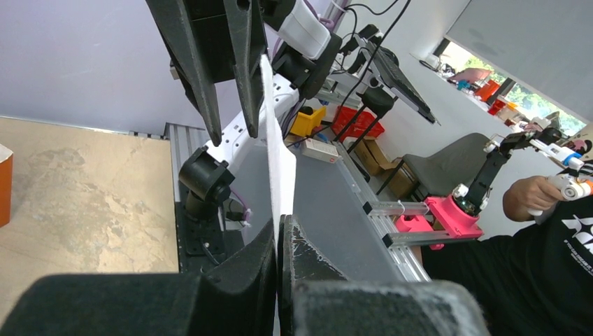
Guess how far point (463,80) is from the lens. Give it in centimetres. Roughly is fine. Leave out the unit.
259
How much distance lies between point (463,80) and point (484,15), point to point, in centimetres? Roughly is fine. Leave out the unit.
58
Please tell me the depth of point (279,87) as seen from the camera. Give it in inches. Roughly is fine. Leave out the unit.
21
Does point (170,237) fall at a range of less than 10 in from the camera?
no
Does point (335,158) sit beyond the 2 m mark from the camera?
no
